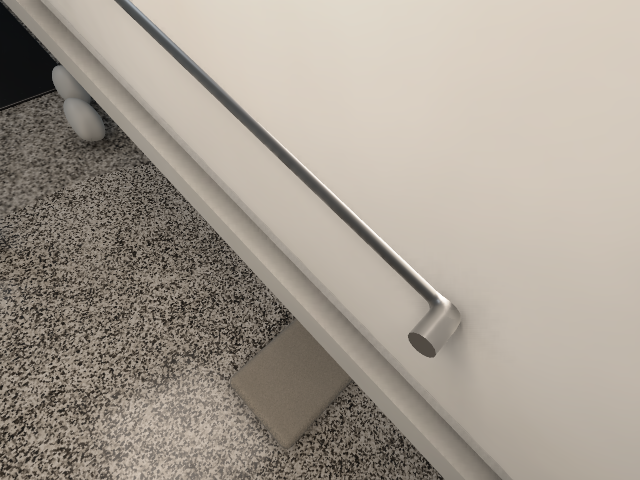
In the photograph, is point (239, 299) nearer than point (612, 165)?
No

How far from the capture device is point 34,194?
1.083m

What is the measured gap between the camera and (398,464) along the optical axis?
94.0cm

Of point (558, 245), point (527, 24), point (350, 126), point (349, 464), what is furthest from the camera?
point (349, 464)

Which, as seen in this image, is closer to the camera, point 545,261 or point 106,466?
point 545,261

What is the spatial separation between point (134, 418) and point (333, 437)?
1.560ft

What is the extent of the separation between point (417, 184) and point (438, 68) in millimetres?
49

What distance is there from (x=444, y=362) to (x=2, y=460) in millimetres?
1013

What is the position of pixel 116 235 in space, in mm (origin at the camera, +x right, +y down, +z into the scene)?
(-581, -13, 1074)

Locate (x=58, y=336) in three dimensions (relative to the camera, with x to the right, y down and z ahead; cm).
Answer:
(-64.2, 23.7, 92.4)

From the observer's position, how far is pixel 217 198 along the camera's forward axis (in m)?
0.386

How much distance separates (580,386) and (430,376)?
0.333ft

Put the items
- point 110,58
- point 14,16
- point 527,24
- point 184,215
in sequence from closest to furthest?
point 527,24
point 110,58
point 184,215
point 14,16

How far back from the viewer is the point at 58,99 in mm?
1256

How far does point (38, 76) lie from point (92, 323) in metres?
0.909

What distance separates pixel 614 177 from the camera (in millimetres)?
106

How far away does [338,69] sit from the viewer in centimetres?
15.6

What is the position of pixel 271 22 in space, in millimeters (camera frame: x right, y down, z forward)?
(-22, -97, 168)

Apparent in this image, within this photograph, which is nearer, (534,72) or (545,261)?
(534,72)

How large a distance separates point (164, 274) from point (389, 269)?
96.3 centimetres

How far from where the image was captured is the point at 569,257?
130mm

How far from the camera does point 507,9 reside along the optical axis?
101 millimetres

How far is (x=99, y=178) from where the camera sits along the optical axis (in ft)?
3.768
